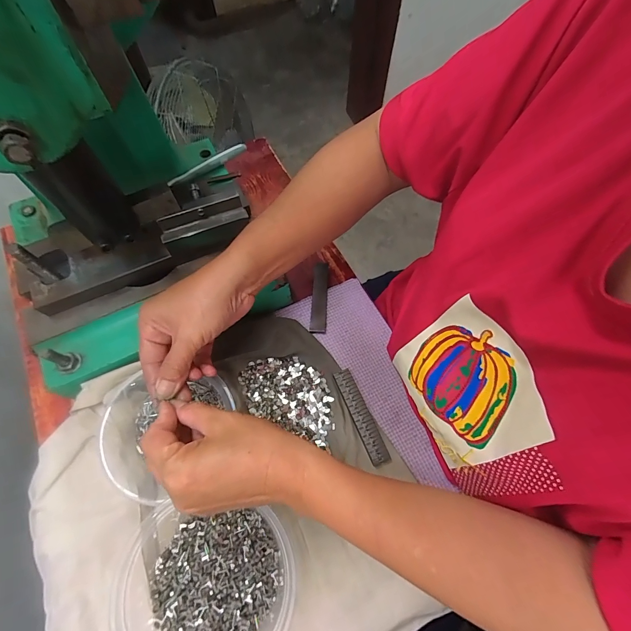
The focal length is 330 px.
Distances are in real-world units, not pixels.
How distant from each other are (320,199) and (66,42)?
19.5cm

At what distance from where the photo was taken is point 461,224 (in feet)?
0.793

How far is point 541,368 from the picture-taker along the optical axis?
0.202 metres

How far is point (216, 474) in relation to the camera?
0.203 m

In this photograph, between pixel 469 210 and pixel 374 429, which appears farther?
pixel 374 429

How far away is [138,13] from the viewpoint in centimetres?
19.7

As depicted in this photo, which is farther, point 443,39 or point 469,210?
point 443,39

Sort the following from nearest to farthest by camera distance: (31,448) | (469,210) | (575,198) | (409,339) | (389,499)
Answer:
(575,198), (389,499), (469,210), (409,339), (31,448)

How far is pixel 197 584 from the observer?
268 mm

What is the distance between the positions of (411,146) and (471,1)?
5.110 feet

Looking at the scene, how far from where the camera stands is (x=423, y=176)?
29.2cm

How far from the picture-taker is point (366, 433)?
0.330 meters

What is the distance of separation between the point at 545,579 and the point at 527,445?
0.225 ft

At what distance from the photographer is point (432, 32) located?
1.305 meters

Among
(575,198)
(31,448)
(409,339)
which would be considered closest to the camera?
(575,198)

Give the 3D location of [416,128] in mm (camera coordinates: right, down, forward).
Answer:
(83, -153, 268)

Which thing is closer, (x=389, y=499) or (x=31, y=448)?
(x=389, y=499)

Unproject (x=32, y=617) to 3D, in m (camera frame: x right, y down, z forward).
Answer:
(-0.357, 0.381, 0.413)

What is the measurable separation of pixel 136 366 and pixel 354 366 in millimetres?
230

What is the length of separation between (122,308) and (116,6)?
24.3 centimetres

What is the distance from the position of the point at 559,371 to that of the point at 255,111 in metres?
1.963

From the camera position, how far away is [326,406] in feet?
1.144

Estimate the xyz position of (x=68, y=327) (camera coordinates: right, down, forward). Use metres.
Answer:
(-0.250, 0.012, 0.330)
